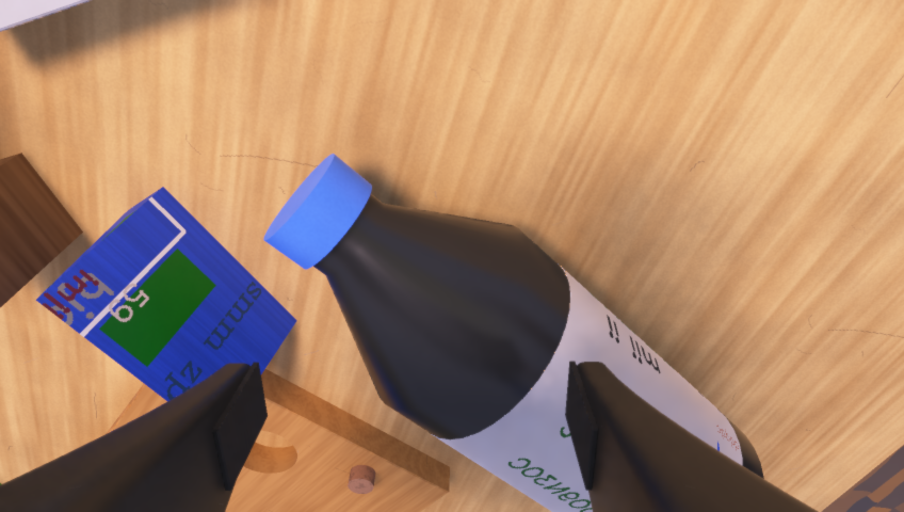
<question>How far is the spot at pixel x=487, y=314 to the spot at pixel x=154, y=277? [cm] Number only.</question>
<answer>11.1</answer>
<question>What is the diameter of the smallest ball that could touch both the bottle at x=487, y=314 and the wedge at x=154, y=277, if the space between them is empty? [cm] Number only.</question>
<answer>4.5</answer>
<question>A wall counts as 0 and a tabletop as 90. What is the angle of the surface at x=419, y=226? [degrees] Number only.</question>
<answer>9</answer>
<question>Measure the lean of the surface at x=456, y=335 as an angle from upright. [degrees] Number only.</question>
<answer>52</answer>
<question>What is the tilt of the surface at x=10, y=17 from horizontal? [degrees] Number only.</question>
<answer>1</answer>
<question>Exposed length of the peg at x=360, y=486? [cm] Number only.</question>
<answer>0.7</answer>
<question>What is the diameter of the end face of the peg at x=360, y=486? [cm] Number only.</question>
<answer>1.1</answer>
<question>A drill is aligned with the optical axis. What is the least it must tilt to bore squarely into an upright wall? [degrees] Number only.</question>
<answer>56</answer>
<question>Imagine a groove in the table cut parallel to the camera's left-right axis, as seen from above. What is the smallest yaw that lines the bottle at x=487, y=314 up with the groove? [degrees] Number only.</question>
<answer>44</answer>
